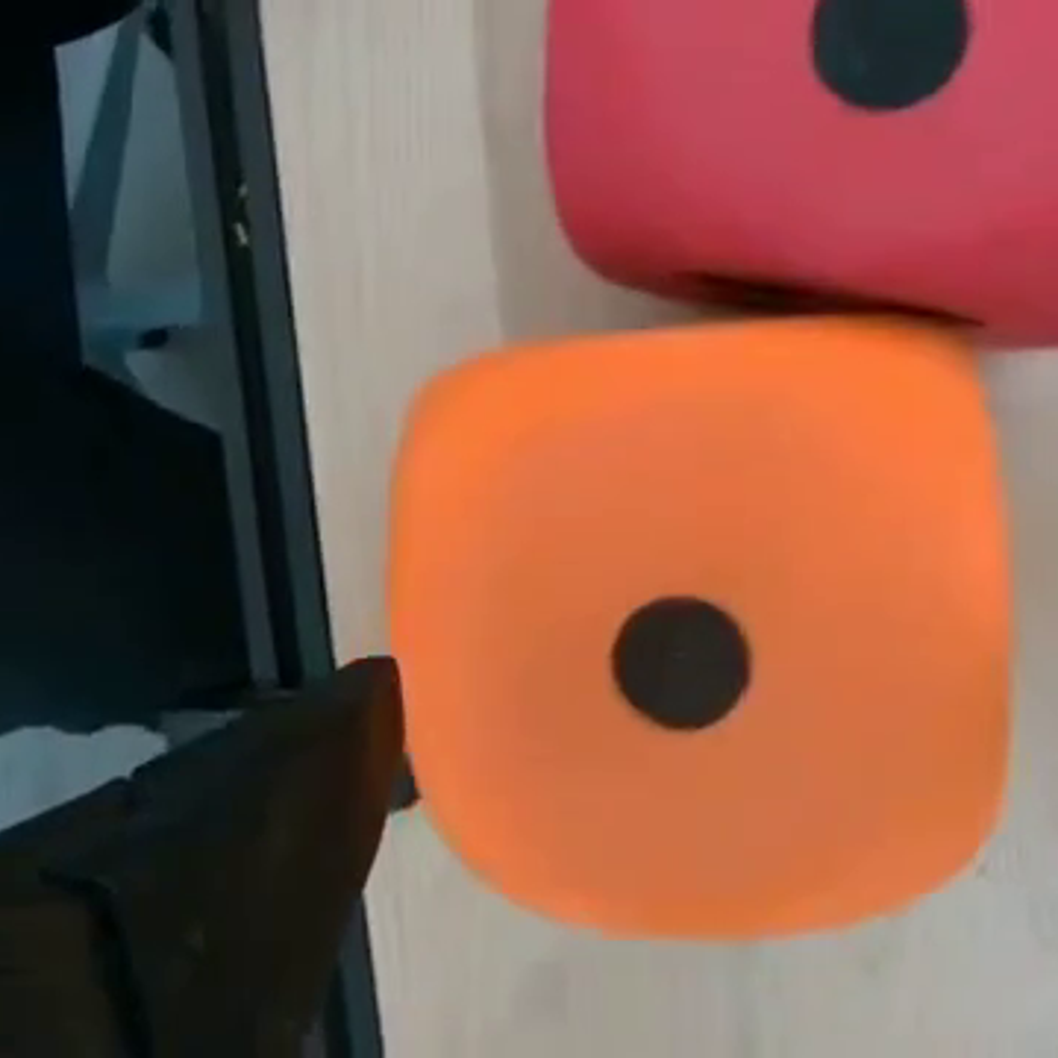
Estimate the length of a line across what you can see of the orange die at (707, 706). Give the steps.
True size ≈ 7.5 cm
Endpoints: (678, 329), (725, 936)
Size in pixels = sqrt((725 - 678)^2 + (936 - 329)^2) = 609 px
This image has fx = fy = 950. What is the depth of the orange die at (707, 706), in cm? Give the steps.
Distance from the camera = focal length * true size / size in pixels = 950 * 7.5 / 609 = 11.7 cm
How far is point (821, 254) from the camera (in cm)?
10.8
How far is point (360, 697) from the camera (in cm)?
9.3
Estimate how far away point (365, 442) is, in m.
0.19
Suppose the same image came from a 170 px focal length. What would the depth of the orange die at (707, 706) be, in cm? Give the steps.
Distance from the camera = focal length * true size / size in pixels = 170 * 7.5 / 609 = 2.1 cm
